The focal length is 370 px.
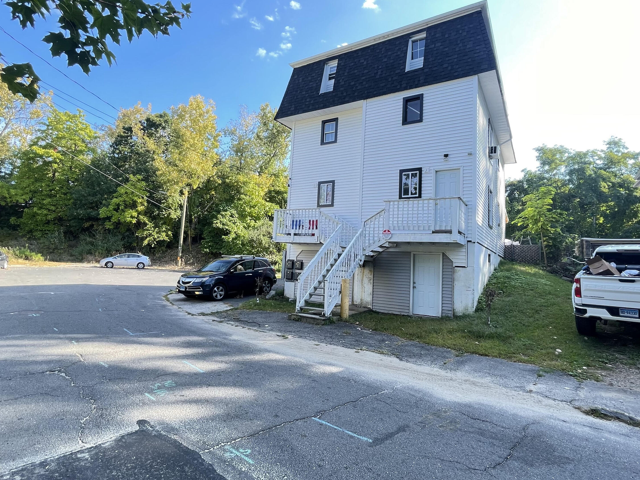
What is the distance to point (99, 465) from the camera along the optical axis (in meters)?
2.97

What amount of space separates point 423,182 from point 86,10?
1120 centimetres

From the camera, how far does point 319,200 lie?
1485cm

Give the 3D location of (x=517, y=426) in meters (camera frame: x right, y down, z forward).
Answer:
(2.18, 2.06, 4.16)

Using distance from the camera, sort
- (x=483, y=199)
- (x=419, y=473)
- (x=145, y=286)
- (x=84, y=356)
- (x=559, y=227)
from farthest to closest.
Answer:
1. (x=559, y=227)
2. (x=145, y=286)
3. (x=483, y=199)
4. (x=84, y=356)
5. (x=419, y=473)

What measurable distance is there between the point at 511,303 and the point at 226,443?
430 inches

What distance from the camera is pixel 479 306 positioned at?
460 inches

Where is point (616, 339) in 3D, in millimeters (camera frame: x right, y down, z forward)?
(6646, 2208, 8363)

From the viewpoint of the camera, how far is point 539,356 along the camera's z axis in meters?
7.52

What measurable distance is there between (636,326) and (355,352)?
23.9 feet

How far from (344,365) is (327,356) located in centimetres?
68

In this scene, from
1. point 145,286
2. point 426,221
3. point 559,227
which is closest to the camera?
point 426,221

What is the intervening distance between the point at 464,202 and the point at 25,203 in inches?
1666

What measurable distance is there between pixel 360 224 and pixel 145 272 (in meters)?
19.6

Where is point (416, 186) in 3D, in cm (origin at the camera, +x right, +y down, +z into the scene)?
(337, -188, 1280)

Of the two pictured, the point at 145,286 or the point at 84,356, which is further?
the point at 145,286

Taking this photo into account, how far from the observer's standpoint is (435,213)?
36.5ft

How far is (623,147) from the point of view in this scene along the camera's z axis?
110 ft

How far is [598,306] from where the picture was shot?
7795mm

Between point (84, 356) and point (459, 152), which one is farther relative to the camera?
point (459, 152)

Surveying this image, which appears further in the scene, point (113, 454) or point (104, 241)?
point (104, 241)

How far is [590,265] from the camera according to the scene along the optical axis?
9.01 metres

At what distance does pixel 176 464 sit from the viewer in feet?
9.90
